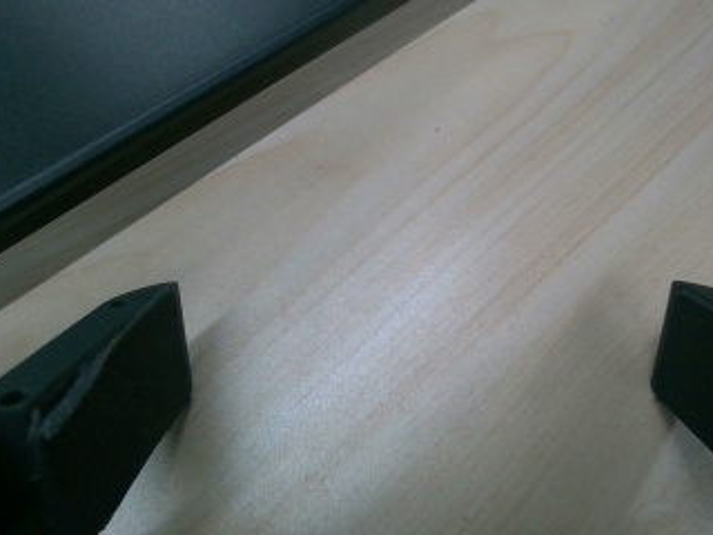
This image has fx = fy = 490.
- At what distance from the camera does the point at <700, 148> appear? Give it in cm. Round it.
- ~15 centimeters
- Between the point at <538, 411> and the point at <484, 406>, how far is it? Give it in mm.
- ~13 millimeters
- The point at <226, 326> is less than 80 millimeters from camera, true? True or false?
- false
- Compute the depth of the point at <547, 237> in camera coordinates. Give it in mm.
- ~136 millimeters
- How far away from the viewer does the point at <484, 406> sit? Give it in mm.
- ~117 millimeters
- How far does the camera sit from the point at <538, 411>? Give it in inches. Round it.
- ~5 inches
